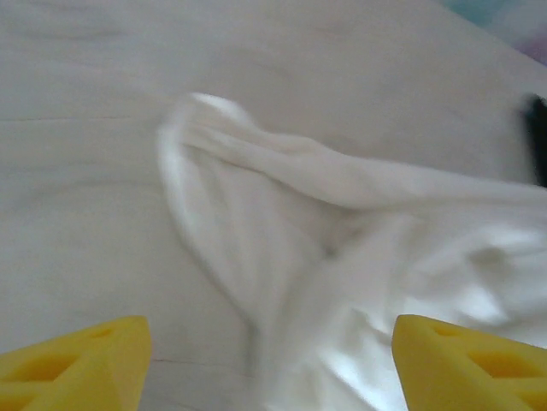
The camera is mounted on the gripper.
(1) What's the z-distance of pixel (165,231) from the camera (cm)? Number only.
Solution: 21.3
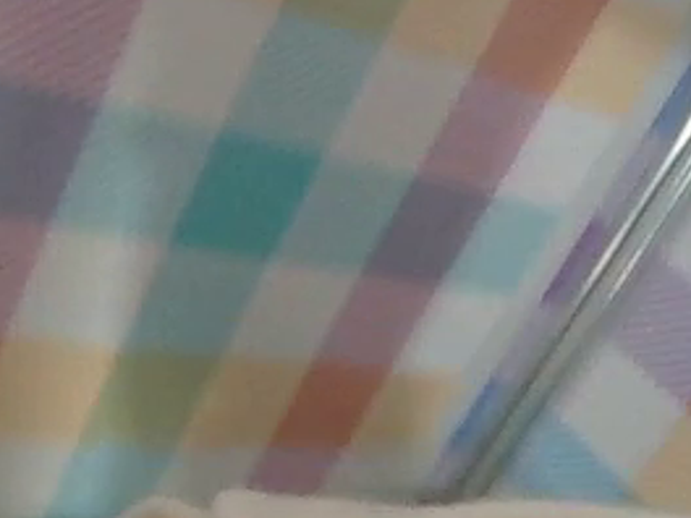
(2) What's the z-distance of pixel (92,493) from the camera (cm)? Number only.
Solution: 77.9
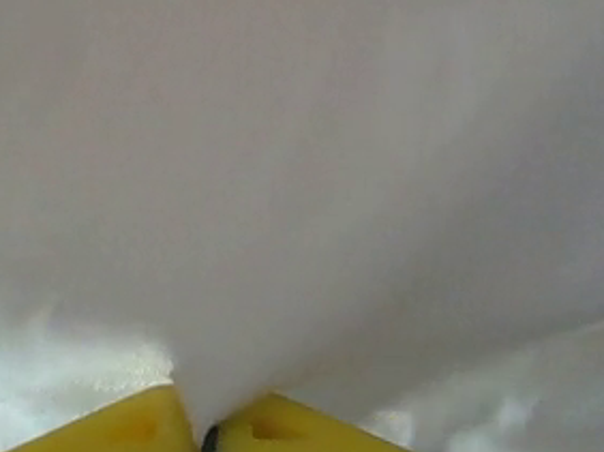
(3) What's the z-distance of pixel (592,58) from the camera (cm)? Number only.
Solution: 28.7
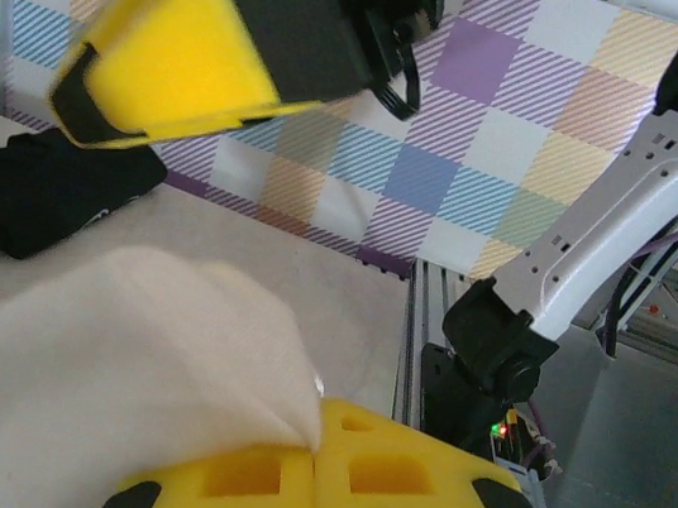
(4) What's the z-distance of pixel (487,262) from the camera (cm)? Number only.
Solution: 77.7
